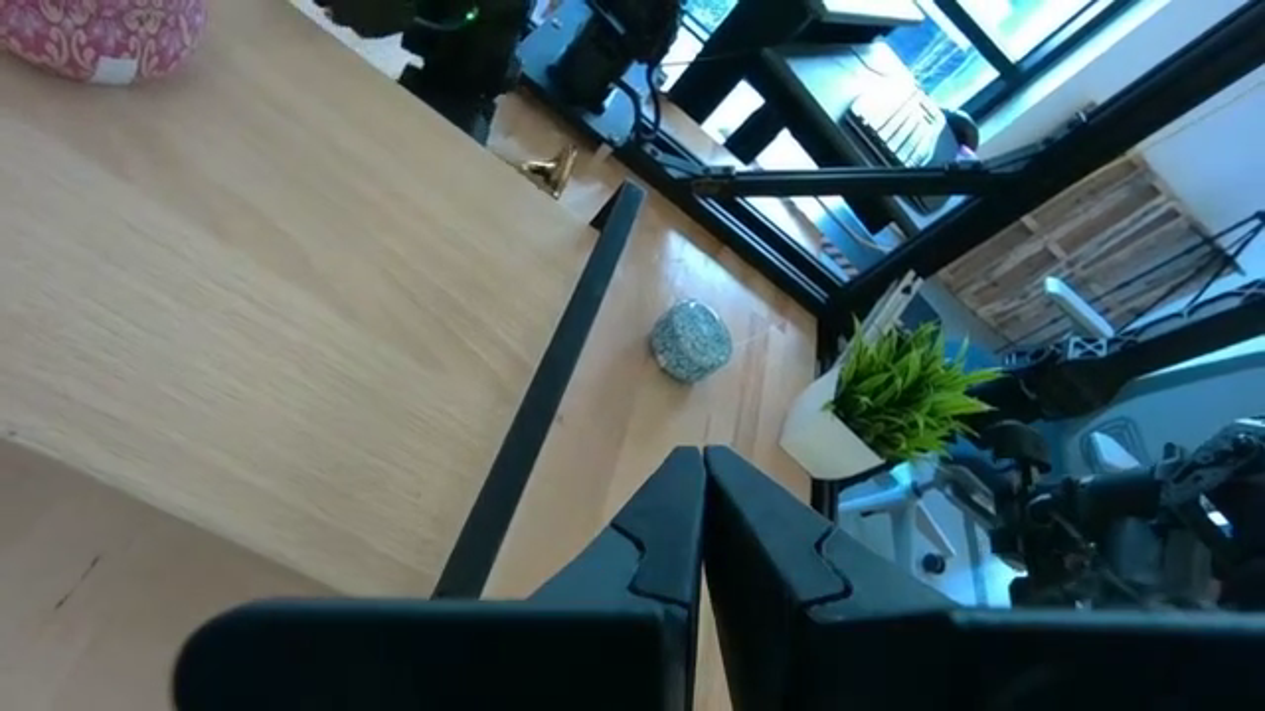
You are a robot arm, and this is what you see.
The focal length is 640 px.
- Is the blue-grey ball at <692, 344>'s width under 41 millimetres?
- Nope
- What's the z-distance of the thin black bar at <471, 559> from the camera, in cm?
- 16.0 centimetres
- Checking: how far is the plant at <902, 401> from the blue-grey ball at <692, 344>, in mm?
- 163 millimetres
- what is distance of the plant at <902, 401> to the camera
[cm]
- 48.0 centimetres
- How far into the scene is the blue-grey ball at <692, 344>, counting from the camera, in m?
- 0.495 metres
